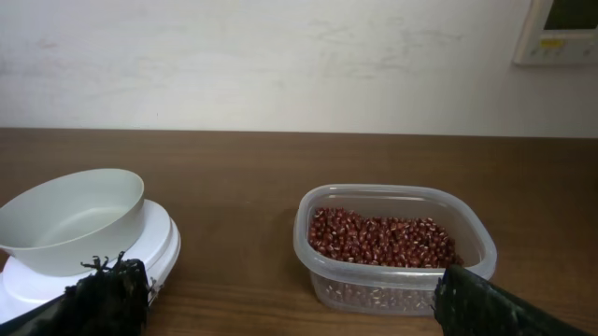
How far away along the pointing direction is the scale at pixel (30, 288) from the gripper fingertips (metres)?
0.115
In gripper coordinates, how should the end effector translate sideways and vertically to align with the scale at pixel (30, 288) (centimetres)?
left 22.6, down 12.8
